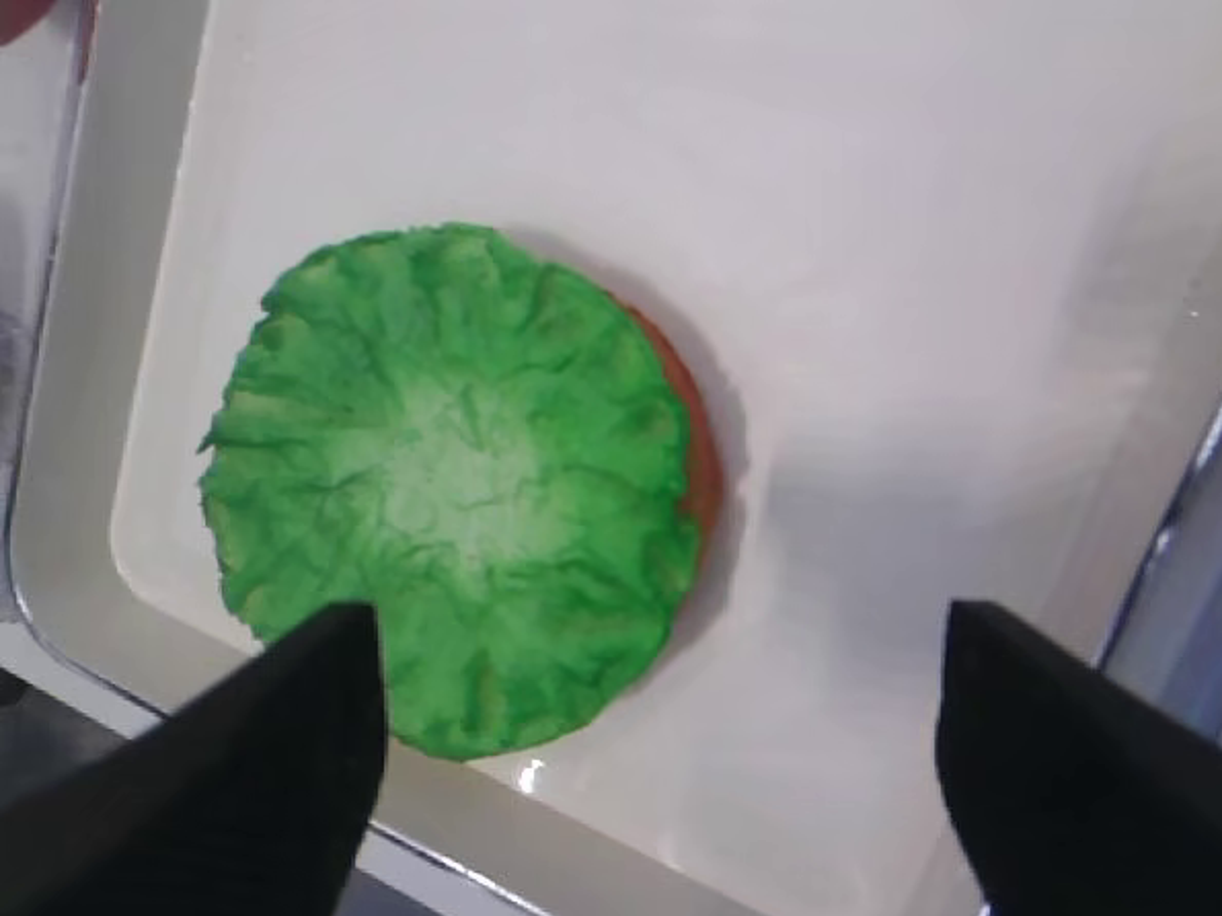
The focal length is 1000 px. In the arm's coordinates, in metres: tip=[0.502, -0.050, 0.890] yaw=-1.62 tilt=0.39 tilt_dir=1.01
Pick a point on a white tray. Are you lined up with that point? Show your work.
White tray: at (919, 231)
Going straight down, the gripper lands at: (820, 493)
Gap right in the image ≈ 0.018 m
Gap up in the image ≈ 0.056 m
Image right, in the arm's axes = (cos(yaw), sin(yaw)) = (cos(-1.62), sin(-1.62)) = (-0.049, -0.999)
Image up, in the arm's axes = (-sin(yaw), cos(yaw)) = (0.999, -0.049)
Move = gap right × image right + gap up × image up = 0.018 × (-0.049, -0.999) + 0.056 × (0.999, -0.049) = (0.055, -0.021) m
Target = tip + move = (0.502, -0.050) + (0.055, -0.021) = (0.557, -0.071) m
Distance to move = √(0.055² + (-0.021)²) = 0.059 m
Lined up (within 0.02 m)? 0.059 ≥ 0.02, so no
